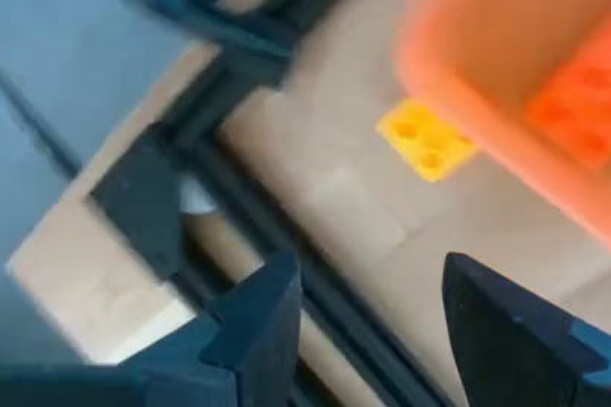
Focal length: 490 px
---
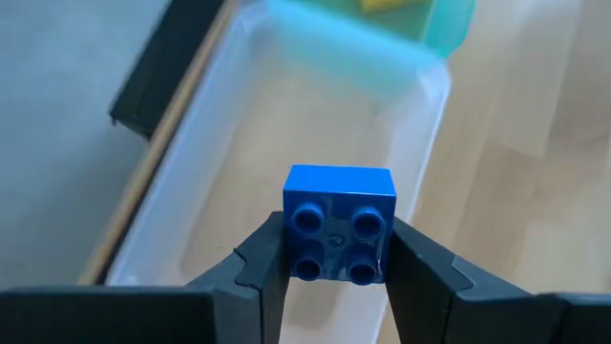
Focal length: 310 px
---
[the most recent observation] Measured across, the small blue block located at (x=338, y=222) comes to 3.1 cm.
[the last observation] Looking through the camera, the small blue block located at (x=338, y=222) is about 9.0 cm away.
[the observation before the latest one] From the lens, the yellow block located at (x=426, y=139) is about 19.5 cm away.
